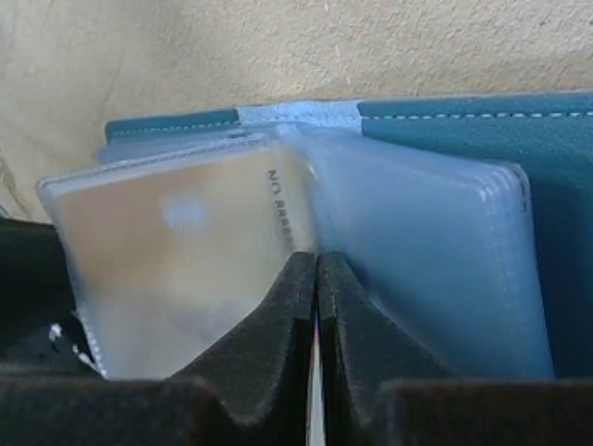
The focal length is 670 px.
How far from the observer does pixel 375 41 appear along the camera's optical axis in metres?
0.123

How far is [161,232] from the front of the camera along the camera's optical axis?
0.149 m

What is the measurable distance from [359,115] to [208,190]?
0.041m

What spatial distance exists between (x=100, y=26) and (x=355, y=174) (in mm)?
99

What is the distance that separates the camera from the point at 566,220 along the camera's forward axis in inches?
3.59

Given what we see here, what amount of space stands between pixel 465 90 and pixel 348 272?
40 mm

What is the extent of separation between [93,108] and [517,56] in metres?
0.134

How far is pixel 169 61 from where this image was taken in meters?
0.166

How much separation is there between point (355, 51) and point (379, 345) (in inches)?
2.43

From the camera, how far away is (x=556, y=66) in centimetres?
10.2

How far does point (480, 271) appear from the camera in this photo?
9.5 centimetres

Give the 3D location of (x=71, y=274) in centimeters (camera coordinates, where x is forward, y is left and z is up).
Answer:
(15.1, 5.0, -1.1)

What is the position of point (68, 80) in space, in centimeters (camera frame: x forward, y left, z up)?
(20.2, 6.9, 4.3)

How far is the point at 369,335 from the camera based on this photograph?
0.095 metres

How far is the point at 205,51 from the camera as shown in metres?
0.156

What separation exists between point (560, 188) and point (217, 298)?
0.088 meters

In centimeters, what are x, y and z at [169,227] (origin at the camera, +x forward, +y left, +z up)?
(14.9, 2.8, -0.1)

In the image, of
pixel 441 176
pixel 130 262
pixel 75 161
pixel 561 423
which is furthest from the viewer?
pixel 75 161

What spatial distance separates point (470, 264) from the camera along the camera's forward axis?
0.097 m

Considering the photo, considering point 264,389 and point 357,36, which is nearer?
point 264,389

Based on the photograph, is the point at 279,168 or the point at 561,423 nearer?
the point at 561,423

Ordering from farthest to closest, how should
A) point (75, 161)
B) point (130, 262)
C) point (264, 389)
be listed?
point (75, 161), point (130, 262), point (264, 389)

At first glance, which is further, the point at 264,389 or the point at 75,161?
the point at 75,161
